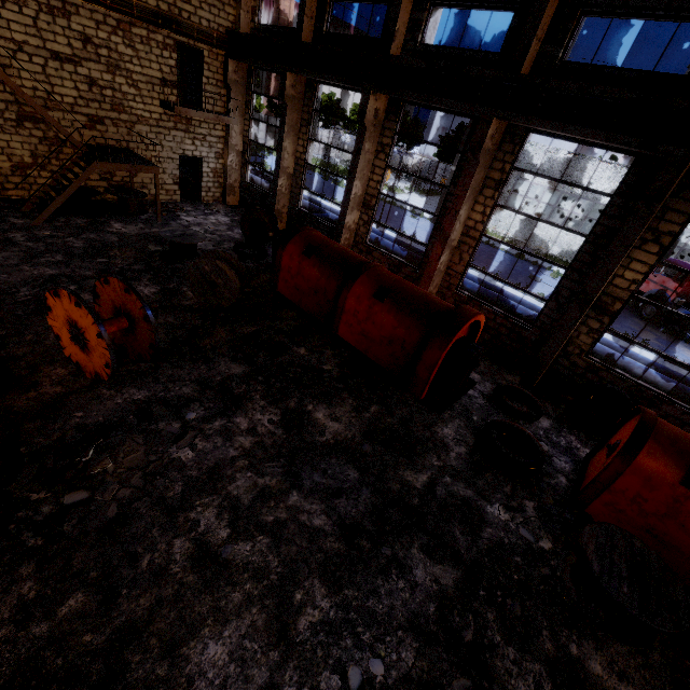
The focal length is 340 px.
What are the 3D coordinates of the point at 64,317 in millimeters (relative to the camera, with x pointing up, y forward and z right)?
(522, 6547, -5330)

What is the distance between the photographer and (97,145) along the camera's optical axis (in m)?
14.4

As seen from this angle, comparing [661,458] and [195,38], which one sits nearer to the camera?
[661,458]

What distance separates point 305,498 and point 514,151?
10920mm

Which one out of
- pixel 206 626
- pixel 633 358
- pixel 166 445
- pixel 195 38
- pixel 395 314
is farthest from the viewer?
pixel 195 38

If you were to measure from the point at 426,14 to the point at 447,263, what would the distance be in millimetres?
7674

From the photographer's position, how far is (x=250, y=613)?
4496 mm

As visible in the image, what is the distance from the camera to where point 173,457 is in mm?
6047

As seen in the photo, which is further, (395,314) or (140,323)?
(395,314)

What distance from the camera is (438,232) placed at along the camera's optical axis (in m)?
12.4

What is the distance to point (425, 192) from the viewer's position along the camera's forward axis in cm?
4647

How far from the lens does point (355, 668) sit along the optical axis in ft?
14.0

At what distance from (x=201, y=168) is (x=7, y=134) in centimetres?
740

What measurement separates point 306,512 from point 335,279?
21.1 feet

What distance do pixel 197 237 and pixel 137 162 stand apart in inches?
174

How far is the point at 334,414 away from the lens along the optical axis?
7.95 m

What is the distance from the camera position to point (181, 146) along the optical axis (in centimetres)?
1666

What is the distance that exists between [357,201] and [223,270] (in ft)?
22.2

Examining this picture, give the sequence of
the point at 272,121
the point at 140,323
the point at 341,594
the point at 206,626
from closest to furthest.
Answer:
the point at 206,626 → the point at 341,594 → the point at 140,323 → the point at 272,121

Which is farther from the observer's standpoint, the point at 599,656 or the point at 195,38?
the point at 195,38

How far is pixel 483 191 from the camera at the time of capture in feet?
36.1

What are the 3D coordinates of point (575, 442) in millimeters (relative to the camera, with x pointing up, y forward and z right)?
(-2625, 9281, 6192)

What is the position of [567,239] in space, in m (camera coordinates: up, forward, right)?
(8.99, 29.50, 19.04)
